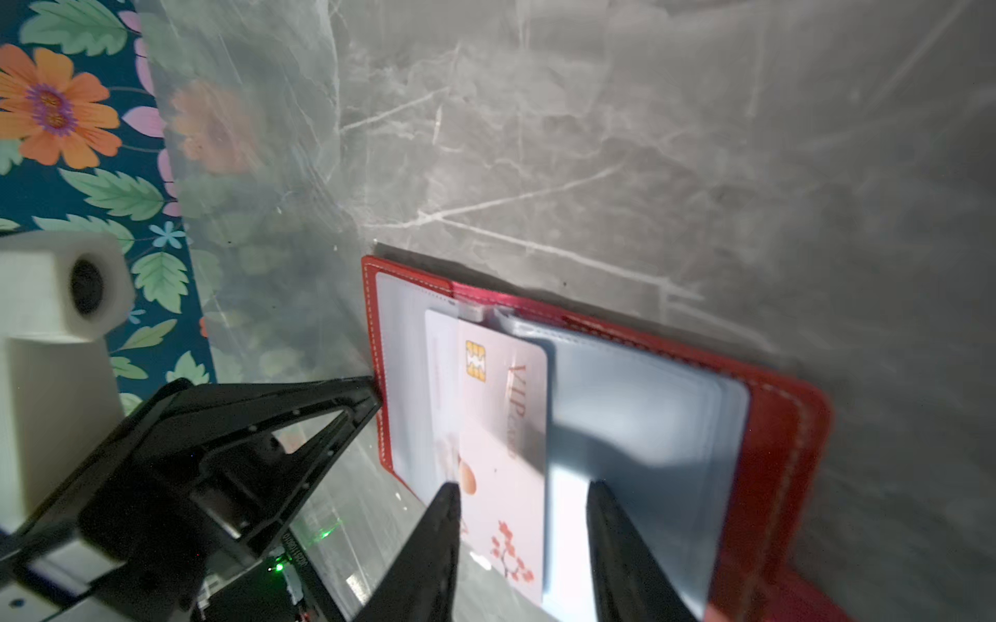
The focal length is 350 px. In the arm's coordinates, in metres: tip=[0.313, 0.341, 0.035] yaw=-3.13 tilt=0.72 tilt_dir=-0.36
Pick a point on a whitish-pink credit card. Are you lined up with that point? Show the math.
Whitish-pink credit card: pixel (500, 430)
Spot straight below the gripper: (552, 466)
Error right in the image ≈ -0.021 m
Error up in the image ≈ 0.003 m
Image right, in the arm's axes = (cos(yaw), sin(yaw)) = (cos(-3.13), sin(-3.13)) = (-1.000, -0.012)
Image up, in the arm's axes = (-sin(yaw), cos(yaw)) = (0.012, -1.000)
Move = error right * image right + error up * image up = -0.021 * (-1.000, -0.012) + 0.003 * (0.012, -1.000) = (0.021, -0.003) m
New position = tip + move = (0.313, 0.341) + (0.021, -0.003) = (0.334, 0.338) m
Length of the move = sqrt(0.021^2 + (-0.003)^2) = 0.021 m
Lined up (within 0.02 m)? 0.021 >= 0.02, so no
